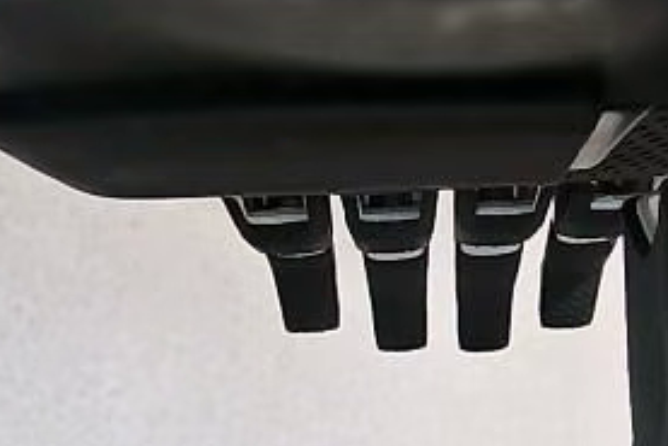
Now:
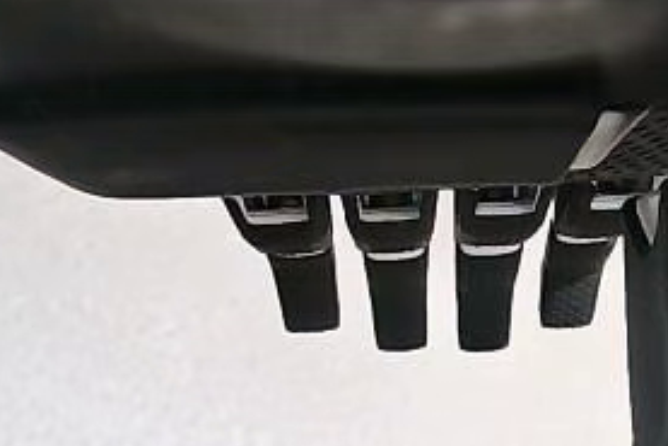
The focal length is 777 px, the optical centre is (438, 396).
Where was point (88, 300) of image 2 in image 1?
[21, 367]
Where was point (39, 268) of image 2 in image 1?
out of view
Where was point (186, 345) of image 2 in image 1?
[136, 402]
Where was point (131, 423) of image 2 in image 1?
out of view
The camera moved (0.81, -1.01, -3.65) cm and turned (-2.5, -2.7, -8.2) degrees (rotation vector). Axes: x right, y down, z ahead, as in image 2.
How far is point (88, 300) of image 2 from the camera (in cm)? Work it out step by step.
Same point in image 1: (21, 367)
Lens distortion: small
With the camera's turn undone = (21, 367) rotated by (2.5, 2.7, 8.2) degrees = (76, 279)
Disparity in y = 279 - 300 = -21 px
Pixels from centre = 279 - 396 = -117 px
Depth = (focal length × move down - pixels from centre × move ahead) / disparity = (777 × (-1.01) - (-117) × (-3.65)) / (-21) = (-784.77 - 427.05) / (-21) = -1211.82 / (-21) = 57.7 cm
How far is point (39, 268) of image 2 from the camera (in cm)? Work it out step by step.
Same point in image 1: out of view, so can't triangulate
Depth ≈ 57.6 cm
